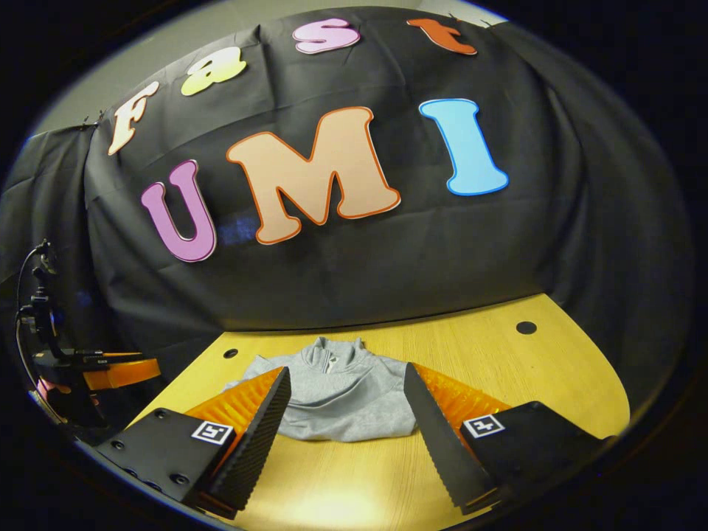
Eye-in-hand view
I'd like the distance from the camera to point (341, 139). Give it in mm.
514
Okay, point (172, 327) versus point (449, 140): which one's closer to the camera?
point (449, 140)
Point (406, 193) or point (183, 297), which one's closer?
point (406, 193)
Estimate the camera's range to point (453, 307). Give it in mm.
603
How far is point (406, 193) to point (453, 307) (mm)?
365
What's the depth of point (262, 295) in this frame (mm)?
650
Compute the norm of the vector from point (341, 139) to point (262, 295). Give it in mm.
531
